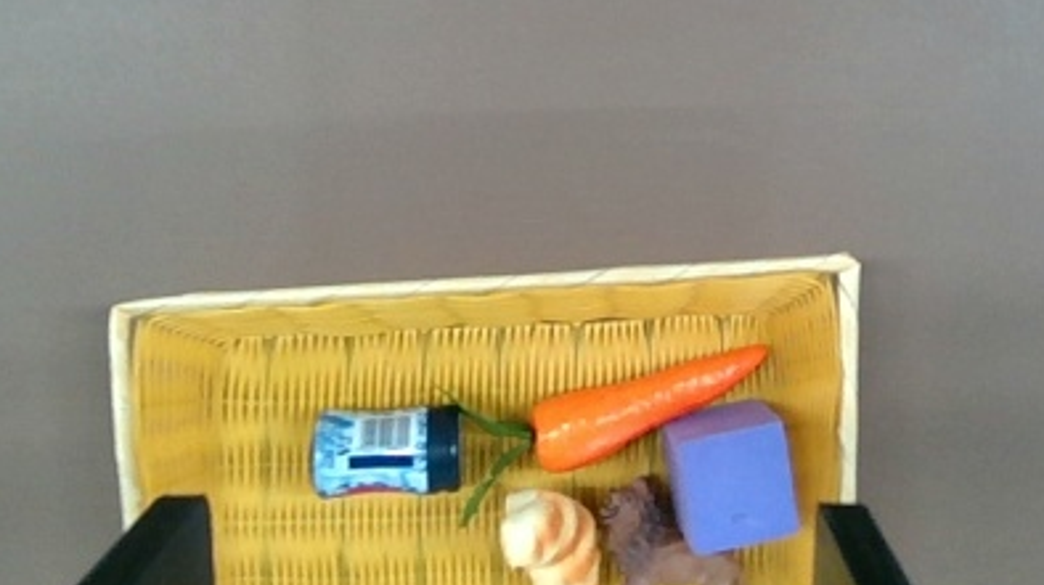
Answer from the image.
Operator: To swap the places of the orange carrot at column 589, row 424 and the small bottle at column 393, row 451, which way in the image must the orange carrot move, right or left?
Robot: left
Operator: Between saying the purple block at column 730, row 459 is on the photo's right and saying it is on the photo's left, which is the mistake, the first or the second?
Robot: the second
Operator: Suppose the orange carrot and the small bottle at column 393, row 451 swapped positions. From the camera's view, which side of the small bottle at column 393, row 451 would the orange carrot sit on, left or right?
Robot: left
